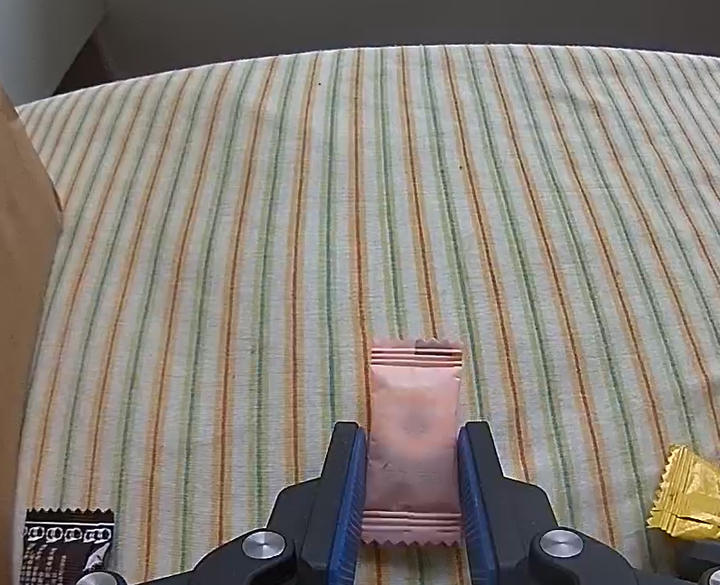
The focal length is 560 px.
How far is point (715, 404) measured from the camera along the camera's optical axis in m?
0.127

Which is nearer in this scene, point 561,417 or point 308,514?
point 308,514

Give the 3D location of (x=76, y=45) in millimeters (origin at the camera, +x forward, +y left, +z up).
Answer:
(519, 322, 272)

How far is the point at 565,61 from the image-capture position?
0.214 metres

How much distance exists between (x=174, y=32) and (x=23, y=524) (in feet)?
2.092

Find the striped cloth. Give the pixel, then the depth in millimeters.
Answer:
(513, 193), 173 millimeters

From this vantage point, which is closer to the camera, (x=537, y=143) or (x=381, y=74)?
(x=537, y=143)

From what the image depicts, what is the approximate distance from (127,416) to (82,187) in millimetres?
100

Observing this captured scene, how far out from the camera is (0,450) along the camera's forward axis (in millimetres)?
119

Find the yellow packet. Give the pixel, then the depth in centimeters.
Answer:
(712, 500), 10.4 centimeters

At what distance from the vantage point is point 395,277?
15.7cm

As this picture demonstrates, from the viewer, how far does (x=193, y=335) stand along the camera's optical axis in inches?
5.94

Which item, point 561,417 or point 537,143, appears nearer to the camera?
point 561,417

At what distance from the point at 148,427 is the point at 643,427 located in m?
0.128

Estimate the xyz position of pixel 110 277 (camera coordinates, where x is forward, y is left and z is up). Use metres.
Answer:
(0.165, 0.080, 0.005)

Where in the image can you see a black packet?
(66, 550)

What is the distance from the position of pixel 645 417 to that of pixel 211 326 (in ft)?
0.392

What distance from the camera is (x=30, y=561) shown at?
110 millimetres

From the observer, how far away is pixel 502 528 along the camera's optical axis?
0.270ft

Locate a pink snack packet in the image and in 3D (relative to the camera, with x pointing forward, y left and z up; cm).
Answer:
[414, 419], at (12.5, -1.2, -2.9)

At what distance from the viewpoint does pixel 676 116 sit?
7.67 inches
